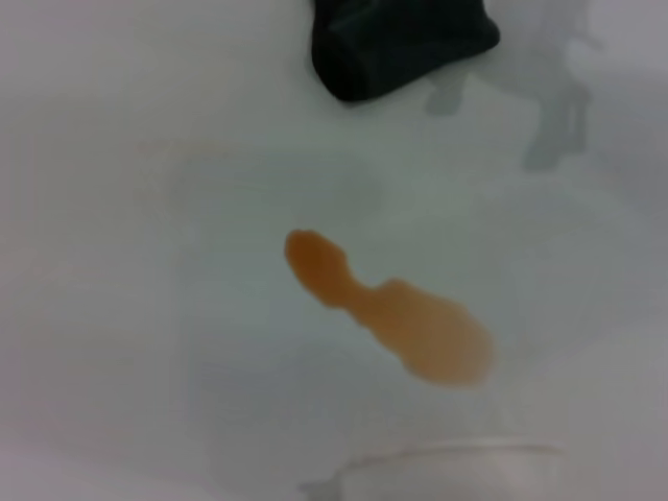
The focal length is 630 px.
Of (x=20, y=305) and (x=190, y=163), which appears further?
(x=190, y=163)

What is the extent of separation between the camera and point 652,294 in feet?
0.981

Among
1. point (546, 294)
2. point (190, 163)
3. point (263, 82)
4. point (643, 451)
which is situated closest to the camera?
point (643, 451)

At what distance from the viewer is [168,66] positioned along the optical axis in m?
0.366

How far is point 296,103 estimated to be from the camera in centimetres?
35.6

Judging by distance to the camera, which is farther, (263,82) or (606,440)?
(263,82)

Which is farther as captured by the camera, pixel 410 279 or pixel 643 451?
pixel 410 279

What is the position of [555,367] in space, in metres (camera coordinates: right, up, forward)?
(0.098, -0.049, 0.276)

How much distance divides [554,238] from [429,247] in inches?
2.48

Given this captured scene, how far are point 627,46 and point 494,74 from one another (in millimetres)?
94

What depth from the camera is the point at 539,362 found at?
0.907ft

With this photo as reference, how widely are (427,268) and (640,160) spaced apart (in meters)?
0.143

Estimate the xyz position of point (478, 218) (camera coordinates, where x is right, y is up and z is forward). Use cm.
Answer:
(7.6, 1.7, 31.8)

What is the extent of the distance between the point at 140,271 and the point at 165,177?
5.6 cm

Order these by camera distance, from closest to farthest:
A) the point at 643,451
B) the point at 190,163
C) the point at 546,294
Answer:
1. the point at 643,451
2. the point at 546,294
3. the point at 190,163

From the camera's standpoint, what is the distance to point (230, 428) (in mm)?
253

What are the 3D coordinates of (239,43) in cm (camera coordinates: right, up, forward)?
(-5.2, 12.6, 38.1)

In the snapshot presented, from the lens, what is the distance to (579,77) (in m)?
0.381

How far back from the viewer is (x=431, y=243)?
1.011ft

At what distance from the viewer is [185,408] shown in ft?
0.843

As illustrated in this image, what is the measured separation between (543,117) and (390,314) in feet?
0.520

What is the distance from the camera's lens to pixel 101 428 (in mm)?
251

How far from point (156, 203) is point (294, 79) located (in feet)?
0.372
